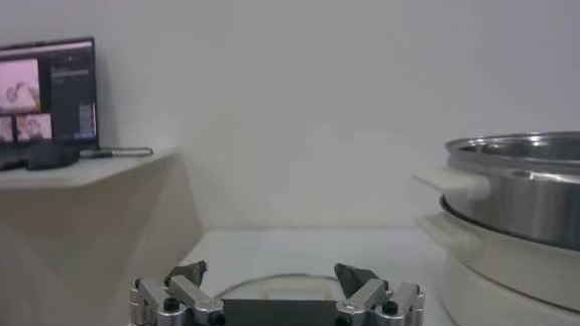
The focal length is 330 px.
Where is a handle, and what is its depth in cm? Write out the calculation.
Position in the image: (446, 180)
Edge pixels: (415, 174), (489, 188)
Size in pixels = √((489 - 415)² + (188 - 174)²) = 75 px
Actual size ≈ 8.2 cm
Distance from the camera = focal length × actual size / size in pixels = 330 × 8.2 / 75 = 36.1 cm
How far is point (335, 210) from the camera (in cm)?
75.3
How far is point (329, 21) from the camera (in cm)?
67.0
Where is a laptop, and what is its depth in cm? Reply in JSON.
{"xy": [31, 80], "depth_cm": 77.7}
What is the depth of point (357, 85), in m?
0.688
